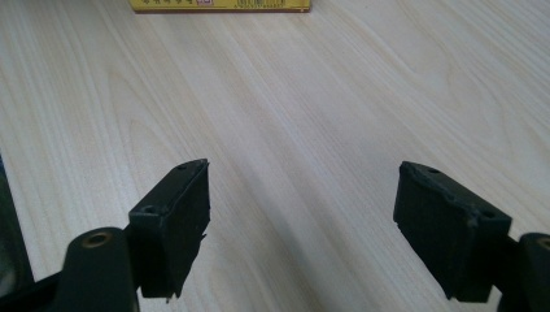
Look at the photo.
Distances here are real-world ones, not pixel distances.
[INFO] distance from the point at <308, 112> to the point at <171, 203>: 0.111 m
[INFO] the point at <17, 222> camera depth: 0.141 m
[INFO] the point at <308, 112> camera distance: 0.164 m
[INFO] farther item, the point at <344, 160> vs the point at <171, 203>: the point at <344, 160>
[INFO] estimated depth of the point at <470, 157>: 0.152 m
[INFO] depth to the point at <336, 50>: 0.182 m
